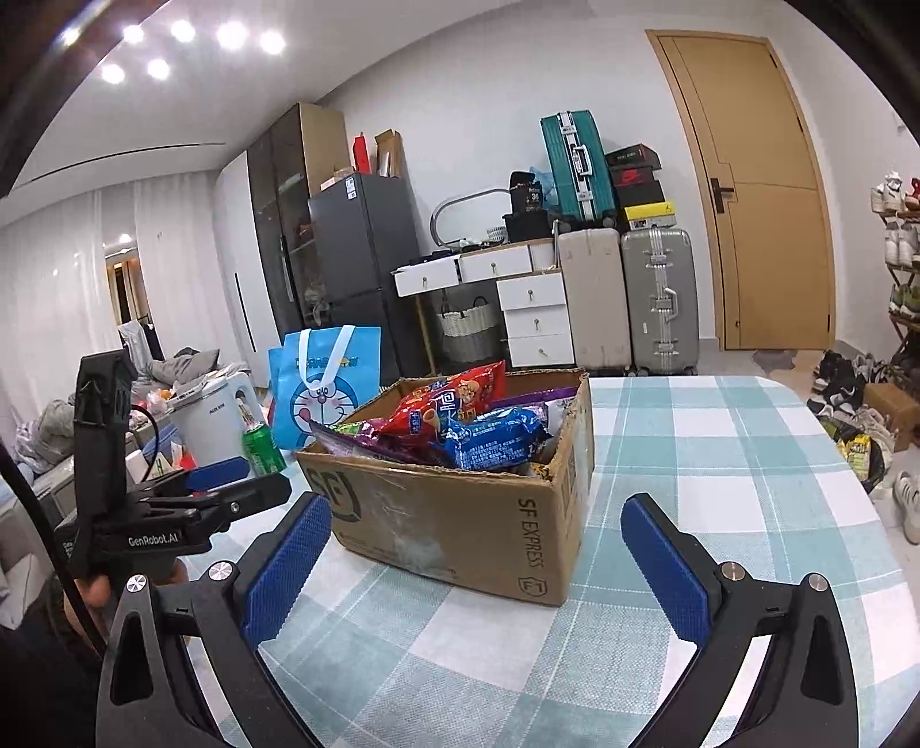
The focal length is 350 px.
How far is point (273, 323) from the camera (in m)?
2.69
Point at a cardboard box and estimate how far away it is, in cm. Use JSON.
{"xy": [499, 533], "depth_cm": 18.0}
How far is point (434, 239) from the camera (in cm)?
218.3
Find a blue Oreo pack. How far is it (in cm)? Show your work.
Position in the image: (506, 437)
Edges: (445, 449), (544, 430)
Apparent size = sqrt((544 - 445)^2 + (449 - 430)^2) = 101 px
Real size: about 5.5 cm
Distance = focal length * real size / apparent size = 350 * 5.5 / 101 = 19.1 cm
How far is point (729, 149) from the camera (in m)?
1.27
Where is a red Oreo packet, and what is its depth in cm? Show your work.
Position in the image: (464, 396)
Edges: (394, 435), (504, 367)
Apparent size = sqrt((504 - 394)^2 + (435 - 367)^2) = 129 px
Real size: about 9.1 cm
Distance = focal length * real size / apparent size = 350 * 9.1 / 129 = 24.7 cm
